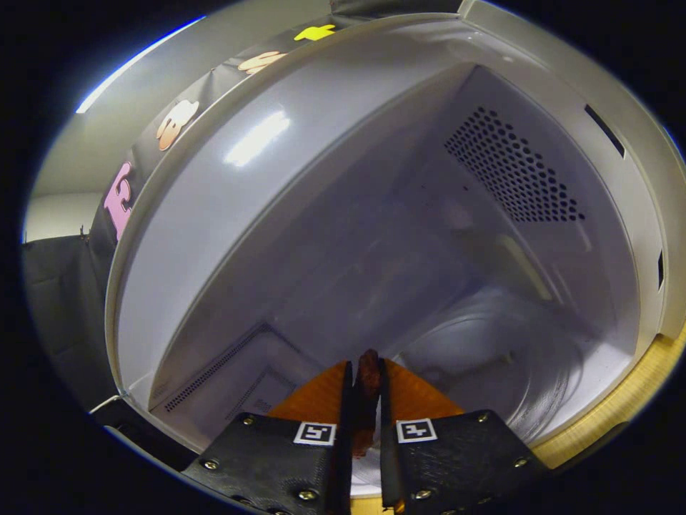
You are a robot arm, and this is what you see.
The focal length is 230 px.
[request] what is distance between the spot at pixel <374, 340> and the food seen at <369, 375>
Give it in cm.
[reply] Approximately 16.8 cm.
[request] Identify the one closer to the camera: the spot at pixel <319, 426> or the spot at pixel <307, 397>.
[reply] The spot at pixel <319, 426>.
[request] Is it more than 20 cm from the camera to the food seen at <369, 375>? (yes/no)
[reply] No.
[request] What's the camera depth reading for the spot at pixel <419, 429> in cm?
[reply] Approximately 5.5 cm.
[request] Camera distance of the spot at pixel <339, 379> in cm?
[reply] Approximately 10.7 cm.
